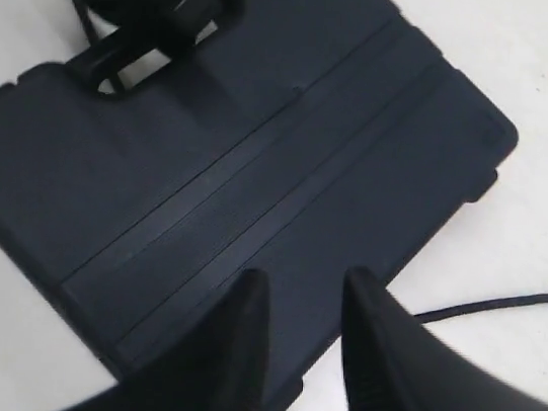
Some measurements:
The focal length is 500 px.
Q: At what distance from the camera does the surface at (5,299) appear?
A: Somewhere near 30.3 cm.
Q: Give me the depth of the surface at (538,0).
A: The surface at (538,0) sits about 42.2 cm away.
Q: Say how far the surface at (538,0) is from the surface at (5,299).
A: It comes to 46.5 cm.
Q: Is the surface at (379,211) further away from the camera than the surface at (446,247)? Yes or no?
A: No
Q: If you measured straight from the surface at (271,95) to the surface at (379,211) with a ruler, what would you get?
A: About 8.7 cm.
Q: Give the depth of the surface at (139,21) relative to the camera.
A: About 25.1 cm.
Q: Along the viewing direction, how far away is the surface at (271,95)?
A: Somewhere near 27.6 cm.
